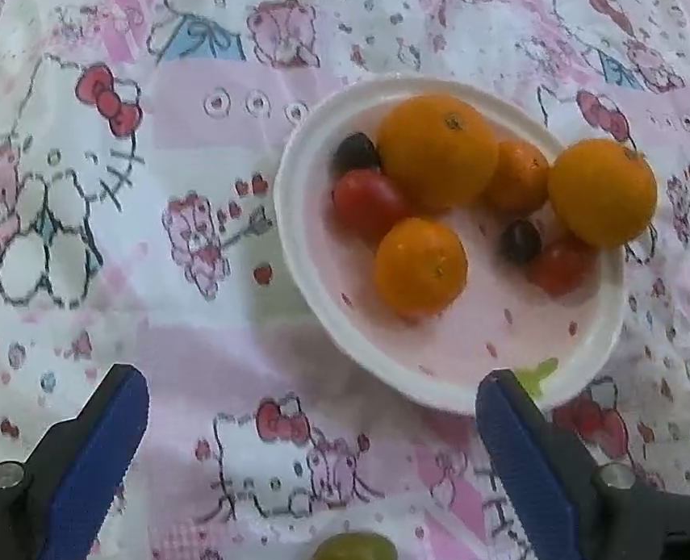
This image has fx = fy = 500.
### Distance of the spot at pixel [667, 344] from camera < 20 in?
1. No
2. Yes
2

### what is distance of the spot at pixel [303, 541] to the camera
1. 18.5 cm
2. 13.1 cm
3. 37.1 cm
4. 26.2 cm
1

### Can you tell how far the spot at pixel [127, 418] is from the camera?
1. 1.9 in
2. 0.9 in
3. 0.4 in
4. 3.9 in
4

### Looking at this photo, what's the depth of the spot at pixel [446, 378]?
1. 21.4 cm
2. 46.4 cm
1

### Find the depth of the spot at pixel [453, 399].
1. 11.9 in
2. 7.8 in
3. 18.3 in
2

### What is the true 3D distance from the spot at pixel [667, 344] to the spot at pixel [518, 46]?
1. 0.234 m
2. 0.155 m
1

